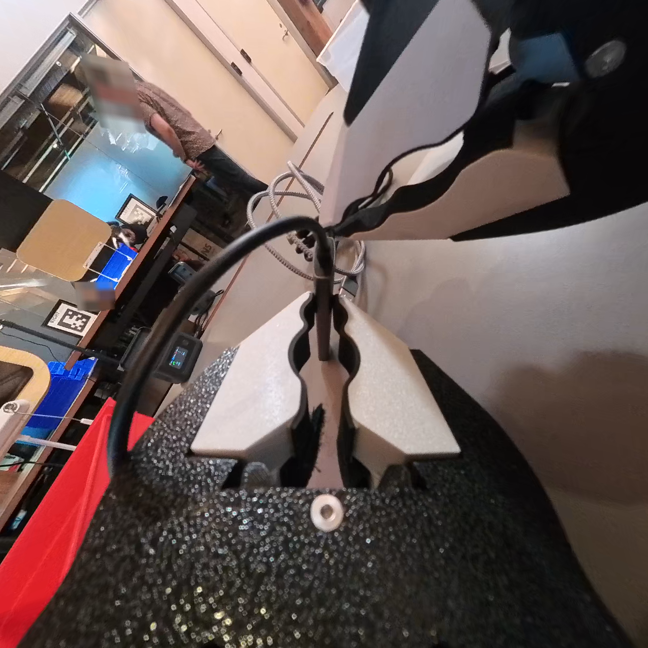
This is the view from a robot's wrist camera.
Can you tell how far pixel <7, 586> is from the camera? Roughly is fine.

0.23 meters

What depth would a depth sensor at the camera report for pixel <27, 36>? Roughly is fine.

2.53 meters

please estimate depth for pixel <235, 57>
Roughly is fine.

3.52 meters

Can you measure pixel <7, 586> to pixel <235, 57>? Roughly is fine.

5.01 meters

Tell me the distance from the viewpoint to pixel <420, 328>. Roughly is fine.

0.17 meters

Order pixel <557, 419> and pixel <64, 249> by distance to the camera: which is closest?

Pixel <557, 419>

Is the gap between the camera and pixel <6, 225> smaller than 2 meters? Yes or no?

Yes

